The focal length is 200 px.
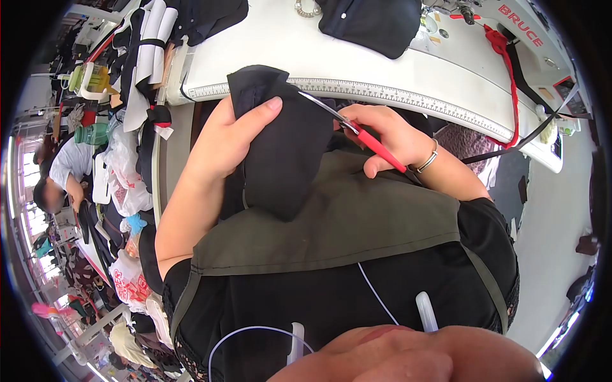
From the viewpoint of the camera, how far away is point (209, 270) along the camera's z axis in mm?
192

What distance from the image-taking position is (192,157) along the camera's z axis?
172 mm

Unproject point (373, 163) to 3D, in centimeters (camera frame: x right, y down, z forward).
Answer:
(7.4, -3.5, 20.1)

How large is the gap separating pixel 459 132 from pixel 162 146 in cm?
118.3

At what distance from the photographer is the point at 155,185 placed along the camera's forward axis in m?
0.386

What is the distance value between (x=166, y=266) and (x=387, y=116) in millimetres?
390

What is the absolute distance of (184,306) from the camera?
0.543 ft

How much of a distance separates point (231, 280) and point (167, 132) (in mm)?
400

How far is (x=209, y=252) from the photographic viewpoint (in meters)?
0.204

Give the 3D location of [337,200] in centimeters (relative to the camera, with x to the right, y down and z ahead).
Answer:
(3.8, 0.4, 22.8)

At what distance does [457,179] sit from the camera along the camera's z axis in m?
0.232

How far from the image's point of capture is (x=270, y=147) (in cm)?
19.1

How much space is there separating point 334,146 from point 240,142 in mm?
302

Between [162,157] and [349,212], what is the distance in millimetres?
462

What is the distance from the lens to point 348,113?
0.205m

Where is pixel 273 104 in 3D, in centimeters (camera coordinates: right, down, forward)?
(-2.8, -8.2, 16.1)

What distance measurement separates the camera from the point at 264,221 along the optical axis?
229 mm
